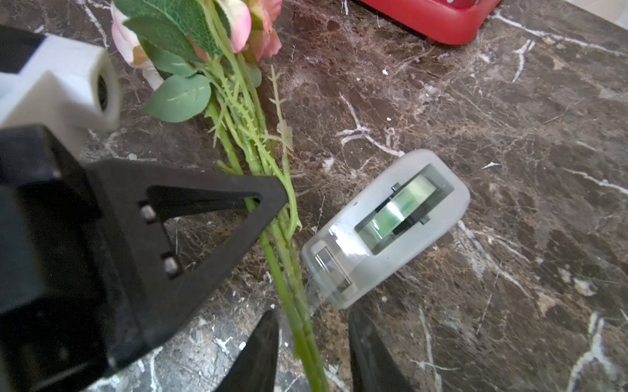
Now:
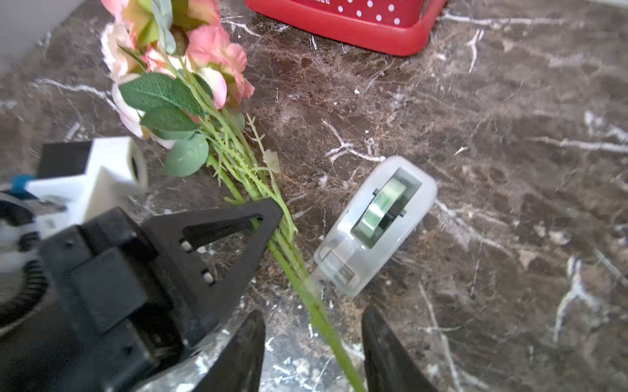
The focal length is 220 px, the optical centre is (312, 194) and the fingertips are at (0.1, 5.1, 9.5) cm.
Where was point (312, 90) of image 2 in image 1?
[334, 58]
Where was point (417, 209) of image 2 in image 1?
[444, 219]
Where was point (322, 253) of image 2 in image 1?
[314, 249]
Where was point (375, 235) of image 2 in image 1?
[384, 239]
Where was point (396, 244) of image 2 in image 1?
[409, 255]
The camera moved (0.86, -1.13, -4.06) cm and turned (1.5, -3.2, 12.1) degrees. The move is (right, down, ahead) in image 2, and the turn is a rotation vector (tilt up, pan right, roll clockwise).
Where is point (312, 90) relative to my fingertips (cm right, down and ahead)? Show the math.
Same point in image 1: (334, 58)
Lens distortion: small
With the camera's turn undone = (334, 58) rotated by (-1.5, 3.2, -12.1) degrees = (318, 63)
Parallax in y = 63 − 90 = -27 px
Pixels from centre = 63 − 194 = -131 px
Depth = (focal length × move down − pixels from centre × move ahead) / parallax = (220 × (-1.13) − (-131) × (-4.06)) / (-27) = (-248.6 − 531.86) / (-27) = -780.46 / (-27) = 28.9 cm
Right of the camera ≈ -0.1 cm
Down from the camera ≈ -12.8 cm
Offset = (right, down, depth) − fingertips = (-0.1, -12.8, 28.9) − (0.1, 5.1, 9.5) = (-0.2, -17.9, 19.4) cm
Between the fingers? no
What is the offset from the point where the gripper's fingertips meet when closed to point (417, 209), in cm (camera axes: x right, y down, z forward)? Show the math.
Same point in image 1: (444, 219)
Lens distortion: small
With the camera's turn undone = (444, 219) rotated by (-1.5, 3.2, -12.1) degrees = (465, 195)
Parallax in x = 465 − 417 = 48 px
Pixels from centre = 465 − 312 = 153 px
Depth = (focal length × move right − pixels from centre × move ahead) / parallax = (220 × 0.86 − 153 × (-4.06)) / 48 = (189.2 − (-621.18)) / 48 = 810.38 / 48 = 16.9 cm
Right of the camera = (x − centre x) × depth / focal length = (417 − 312) × 16.9 / 220 = 8.1 cm
Down from the camera = (y − centre y) × depth / focal length = (209 − 194) × 16.9 / 220 = 1.2 cm
Offset = (right, down, depth) − fingertips = (8.1, 1.2, 16.9) − (0.1, 5.1, 9.5) = (8.0, -3.9, 7.4) cm
Between the fingers? no
